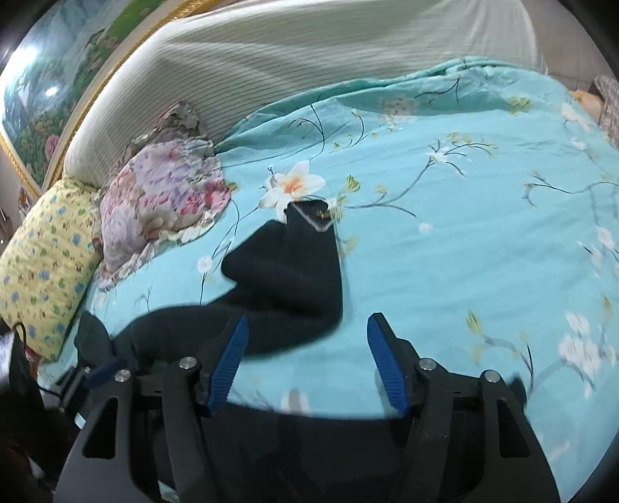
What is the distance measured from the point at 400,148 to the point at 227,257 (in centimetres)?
26.1

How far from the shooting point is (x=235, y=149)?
0.433 metres

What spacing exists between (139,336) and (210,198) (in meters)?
0.283

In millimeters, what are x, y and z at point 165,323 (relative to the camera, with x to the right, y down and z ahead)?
(-159, 77, 226)

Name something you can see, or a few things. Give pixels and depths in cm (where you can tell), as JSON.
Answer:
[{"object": "floral pillow", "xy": [166, 197], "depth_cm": 39.8}, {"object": "yellow pillow", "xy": [43, 263]}, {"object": "striped headboard", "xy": [294, 54], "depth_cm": 32.7}]

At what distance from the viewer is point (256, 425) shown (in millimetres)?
152

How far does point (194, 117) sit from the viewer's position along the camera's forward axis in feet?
1.300

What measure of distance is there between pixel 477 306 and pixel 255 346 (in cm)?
18.7

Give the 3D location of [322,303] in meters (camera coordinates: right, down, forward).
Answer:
(0.012, 0.039, 0.187)

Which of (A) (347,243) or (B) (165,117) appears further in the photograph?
(B) (165,117)

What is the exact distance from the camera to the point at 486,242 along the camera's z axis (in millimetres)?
163

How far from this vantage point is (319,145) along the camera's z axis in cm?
37.8

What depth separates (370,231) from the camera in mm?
234

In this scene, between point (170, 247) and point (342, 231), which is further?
point (170, 247)

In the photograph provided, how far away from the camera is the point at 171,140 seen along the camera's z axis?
402 millimetres

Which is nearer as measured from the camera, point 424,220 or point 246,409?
point 246,409

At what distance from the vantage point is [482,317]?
13.6cm

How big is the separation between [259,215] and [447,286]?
0.893 feet
